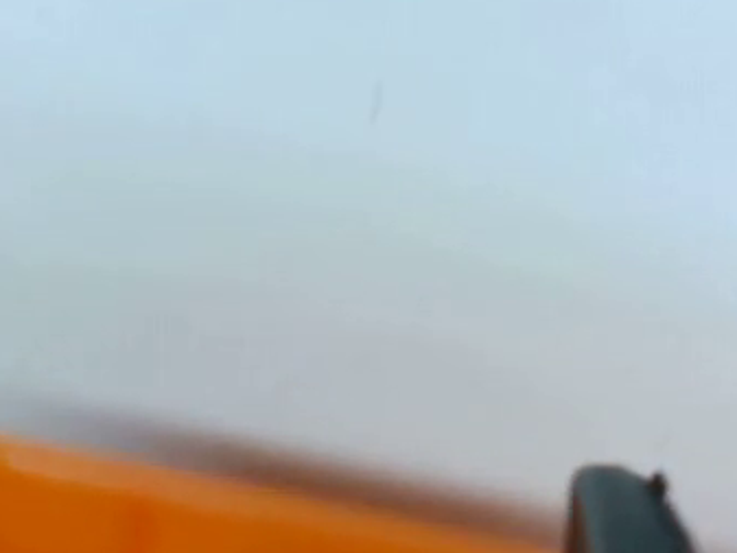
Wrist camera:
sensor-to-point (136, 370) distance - 32.6 cm
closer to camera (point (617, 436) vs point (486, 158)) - Point (486, 158)
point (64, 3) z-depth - 26.2 cm
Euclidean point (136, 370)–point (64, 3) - 10.1 cm
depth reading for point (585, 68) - 26.7 cm
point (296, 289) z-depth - 30.7 cm
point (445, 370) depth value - 32.1 cm
